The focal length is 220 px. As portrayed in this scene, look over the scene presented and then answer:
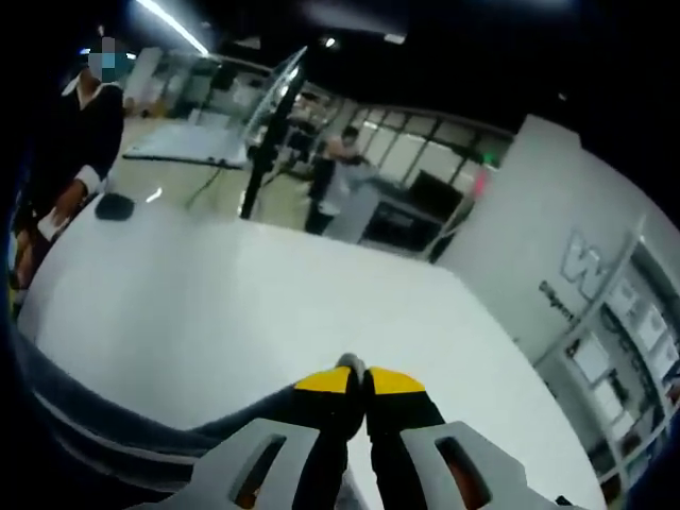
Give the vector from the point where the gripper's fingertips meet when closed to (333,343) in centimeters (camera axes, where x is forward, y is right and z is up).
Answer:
(17.1, -4.1, -5.4)

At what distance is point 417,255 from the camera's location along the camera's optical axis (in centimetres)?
255.6

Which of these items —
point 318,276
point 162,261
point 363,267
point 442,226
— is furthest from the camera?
point 442,226

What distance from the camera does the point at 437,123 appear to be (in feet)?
11.378

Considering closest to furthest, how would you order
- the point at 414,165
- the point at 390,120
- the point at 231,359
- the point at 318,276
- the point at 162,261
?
the point at 231,359 < the point at 162,261 < the point at 318,276 < the point at 414,165 < the point at 390,120

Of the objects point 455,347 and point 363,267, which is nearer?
point 455,347

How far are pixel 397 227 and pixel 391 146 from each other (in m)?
3.122

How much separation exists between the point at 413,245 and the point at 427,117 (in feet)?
10.174

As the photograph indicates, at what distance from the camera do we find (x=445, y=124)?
3.334 metres

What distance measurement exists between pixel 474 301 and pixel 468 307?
0.108 m

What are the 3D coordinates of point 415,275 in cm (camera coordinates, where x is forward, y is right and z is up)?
(64.0, 17.8, -3.1)

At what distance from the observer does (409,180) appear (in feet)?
13.076

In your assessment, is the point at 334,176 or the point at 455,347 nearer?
the point at 455,347

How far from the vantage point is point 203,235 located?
33.4cm

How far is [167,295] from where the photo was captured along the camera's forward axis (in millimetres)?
211

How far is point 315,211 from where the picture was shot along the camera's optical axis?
2249mm

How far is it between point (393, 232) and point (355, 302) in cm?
192.2

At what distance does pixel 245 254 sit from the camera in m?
0.356

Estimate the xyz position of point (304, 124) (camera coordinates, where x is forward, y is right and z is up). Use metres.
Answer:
(3.925, -1.039, 2.894)

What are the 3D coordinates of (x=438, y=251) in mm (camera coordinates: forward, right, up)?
(2604, 1011, 166)

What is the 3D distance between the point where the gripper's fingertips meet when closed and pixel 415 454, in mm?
84

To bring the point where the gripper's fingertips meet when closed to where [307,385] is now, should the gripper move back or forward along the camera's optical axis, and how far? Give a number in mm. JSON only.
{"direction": "back", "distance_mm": 42}

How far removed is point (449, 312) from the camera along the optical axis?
1.803ft

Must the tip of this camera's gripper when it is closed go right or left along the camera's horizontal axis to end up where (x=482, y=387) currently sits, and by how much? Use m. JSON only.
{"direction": "right", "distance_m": 0.247}

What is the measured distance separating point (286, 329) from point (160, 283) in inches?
7.43

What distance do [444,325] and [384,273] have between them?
0.194 metres
